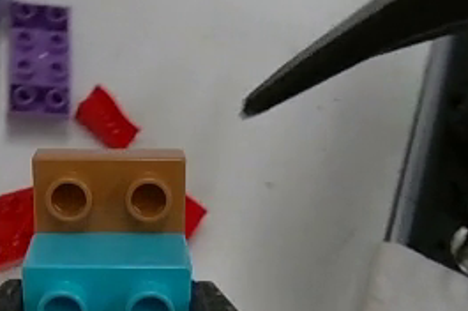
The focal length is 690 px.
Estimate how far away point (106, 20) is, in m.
0.387
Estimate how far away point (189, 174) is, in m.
0.372
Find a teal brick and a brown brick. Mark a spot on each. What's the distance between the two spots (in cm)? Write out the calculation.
Teal brick: pixel (106, 297), depth ≈ 13.0 cm
Brown brick: pixel (87, 191), depth ≈ 14.2 cm
Offset across the image ≈ 2.1 cm
Depth offset = 14.2 - 13.0 = 1.2 cm
Straight-line distance = √(offset across the image² + depth offset²) = √(2.1² + 1.2²) = 2.4 cm
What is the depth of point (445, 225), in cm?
39.8
